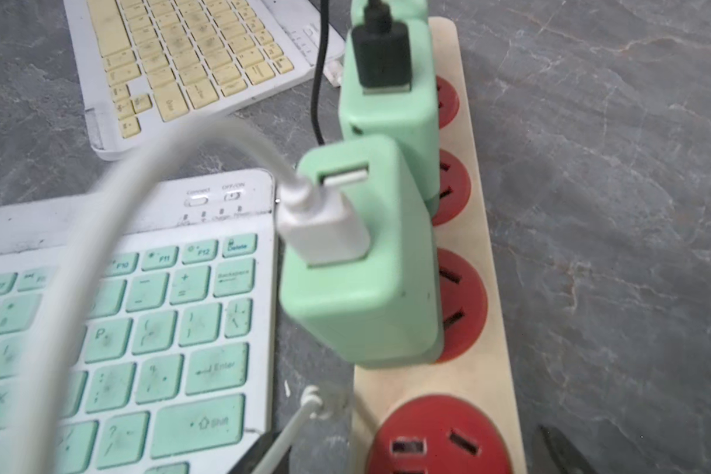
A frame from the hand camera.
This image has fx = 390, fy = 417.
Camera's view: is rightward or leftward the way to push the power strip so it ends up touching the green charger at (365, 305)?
Leftward
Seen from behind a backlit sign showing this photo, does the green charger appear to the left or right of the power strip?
Right
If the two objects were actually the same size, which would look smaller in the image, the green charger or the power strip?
The power strip
